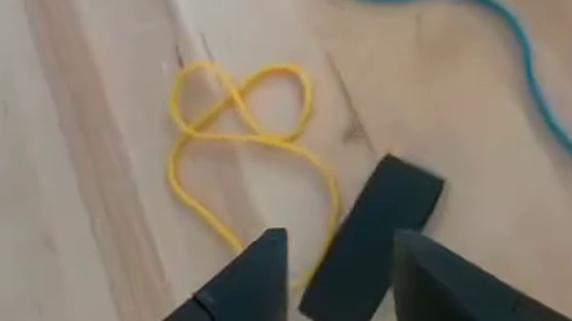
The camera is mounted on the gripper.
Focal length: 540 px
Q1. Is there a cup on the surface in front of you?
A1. No, there is no cup in view.

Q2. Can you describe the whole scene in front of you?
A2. You are looking at a pale wooden surface with visible grain and a few darker streaks. A thin yellow cord lies in loops near the middle, beside a dark rectangular object, and a teal cord curves through the upper right. Your dark gripper fingers reach in from the bottom, and the picture is a little blurry.

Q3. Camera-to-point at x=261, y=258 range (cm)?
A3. 9.0

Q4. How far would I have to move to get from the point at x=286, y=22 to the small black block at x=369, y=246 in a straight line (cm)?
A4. 8.9

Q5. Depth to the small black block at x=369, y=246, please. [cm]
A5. 15.5

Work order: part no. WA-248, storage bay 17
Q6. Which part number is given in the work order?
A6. WA-248

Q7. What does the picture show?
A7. It shows a looped yellow cord, a dark rectangular block and part of a teal cord on a light wooden surface, with your dark gripper fingers at the bottom edge.

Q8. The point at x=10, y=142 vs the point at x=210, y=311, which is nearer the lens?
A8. point at x=210, y=311

